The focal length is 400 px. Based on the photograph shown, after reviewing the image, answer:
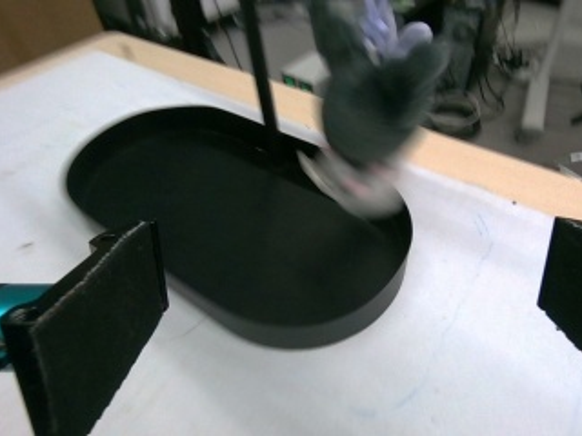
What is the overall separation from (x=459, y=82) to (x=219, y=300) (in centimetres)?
174.5

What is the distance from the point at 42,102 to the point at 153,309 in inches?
19.76

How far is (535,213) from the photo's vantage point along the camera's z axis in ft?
0.969

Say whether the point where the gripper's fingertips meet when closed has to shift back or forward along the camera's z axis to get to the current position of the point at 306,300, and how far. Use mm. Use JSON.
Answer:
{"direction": "forward", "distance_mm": 145}

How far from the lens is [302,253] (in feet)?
0.936

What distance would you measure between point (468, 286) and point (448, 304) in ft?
0.069

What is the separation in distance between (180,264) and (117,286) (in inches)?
8.54

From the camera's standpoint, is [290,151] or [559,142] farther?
[559,142]

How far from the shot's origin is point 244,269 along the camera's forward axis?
0.279 m

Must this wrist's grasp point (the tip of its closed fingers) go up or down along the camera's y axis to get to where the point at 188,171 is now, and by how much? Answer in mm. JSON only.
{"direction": "up", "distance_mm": 48}

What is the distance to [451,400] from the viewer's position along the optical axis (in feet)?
0.680

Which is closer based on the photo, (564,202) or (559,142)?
(564,202)

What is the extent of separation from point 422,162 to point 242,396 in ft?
0.878

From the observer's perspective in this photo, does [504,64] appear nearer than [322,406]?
No

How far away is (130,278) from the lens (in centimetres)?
8.2

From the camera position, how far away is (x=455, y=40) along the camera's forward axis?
5.278 feet

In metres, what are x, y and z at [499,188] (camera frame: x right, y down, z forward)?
(0.186, -0.027, 0.343)

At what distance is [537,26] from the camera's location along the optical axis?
1975 mm

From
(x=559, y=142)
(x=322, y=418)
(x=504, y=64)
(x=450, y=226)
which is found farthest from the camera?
(x=504, y=64)

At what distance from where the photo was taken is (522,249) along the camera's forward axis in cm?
27.3

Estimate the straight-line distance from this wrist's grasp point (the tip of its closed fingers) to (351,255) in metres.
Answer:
0.171

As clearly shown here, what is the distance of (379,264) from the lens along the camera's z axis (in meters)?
0.272

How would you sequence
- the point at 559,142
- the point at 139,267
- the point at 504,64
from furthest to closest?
the point at 504,64, the point at 559,142, the point at 139,267

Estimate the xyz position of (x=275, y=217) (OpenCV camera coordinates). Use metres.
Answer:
(-0.012, -0.001, 0.313)

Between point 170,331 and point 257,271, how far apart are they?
6.8 cm

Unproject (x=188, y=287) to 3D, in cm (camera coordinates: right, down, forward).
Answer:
(-6.2, 4.2, 24.2)

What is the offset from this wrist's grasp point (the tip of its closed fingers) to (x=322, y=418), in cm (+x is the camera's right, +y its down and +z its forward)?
(0.3, 10.0, 9.6)
